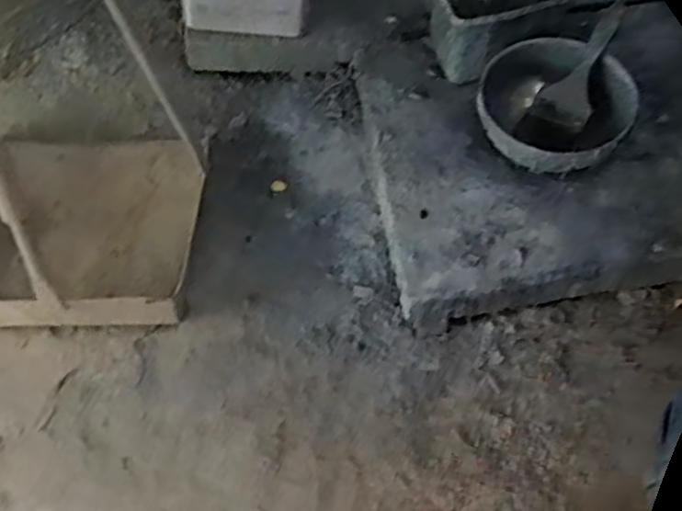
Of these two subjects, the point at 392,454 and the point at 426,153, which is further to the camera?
the point at 426,153

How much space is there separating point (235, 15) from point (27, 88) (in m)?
0.30

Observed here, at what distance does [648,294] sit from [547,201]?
0.15 meters

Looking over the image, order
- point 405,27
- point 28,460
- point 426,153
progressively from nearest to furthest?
point 28,460 → point 426,153 → point 405,27

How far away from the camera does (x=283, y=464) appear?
740 mm

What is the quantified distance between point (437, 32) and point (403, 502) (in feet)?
1.80

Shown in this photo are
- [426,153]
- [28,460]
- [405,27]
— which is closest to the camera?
[28,460]

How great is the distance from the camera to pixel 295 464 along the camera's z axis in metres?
0.74

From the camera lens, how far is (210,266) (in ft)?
2.76

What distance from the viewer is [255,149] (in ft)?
3.08

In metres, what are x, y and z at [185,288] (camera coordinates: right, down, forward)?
(-0.179, 0.038, 0.813)

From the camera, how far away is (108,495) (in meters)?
0.72

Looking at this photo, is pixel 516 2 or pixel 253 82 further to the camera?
pixel 253 82

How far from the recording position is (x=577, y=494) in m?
0.72

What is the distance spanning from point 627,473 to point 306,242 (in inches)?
17.39

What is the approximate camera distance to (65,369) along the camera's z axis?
31.11 inches

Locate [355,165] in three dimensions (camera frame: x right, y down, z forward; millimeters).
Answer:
(18, -116, 915)

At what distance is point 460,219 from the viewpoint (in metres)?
0.80

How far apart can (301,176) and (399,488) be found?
1.351 feet

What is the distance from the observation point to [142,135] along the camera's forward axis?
93.3 cm

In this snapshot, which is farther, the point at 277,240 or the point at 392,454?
the point at 277,240

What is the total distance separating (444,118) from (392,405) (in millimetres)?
359

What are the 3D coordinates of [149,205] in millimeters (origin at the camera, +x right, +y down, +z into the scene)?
(-245, -64, 902)
